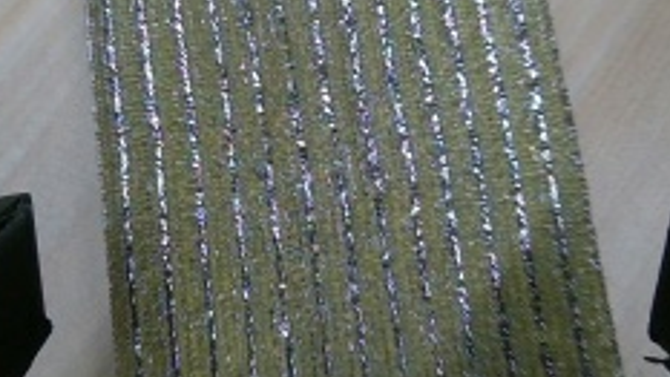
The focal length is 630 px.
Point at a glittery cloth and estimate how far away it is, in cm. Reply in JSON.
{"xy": [369, 366], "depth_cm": 11.6}
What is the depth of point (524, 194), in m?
0.123
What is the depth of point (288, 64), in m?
0.128
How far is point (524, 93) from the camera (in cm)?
12.7
